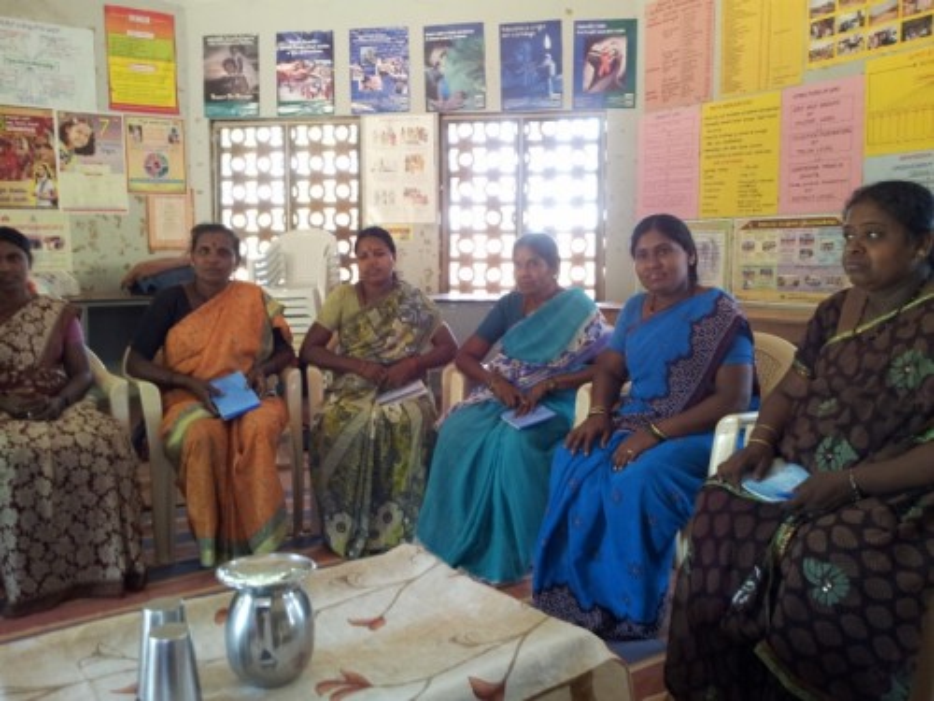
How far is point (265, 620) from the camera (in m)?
1.39
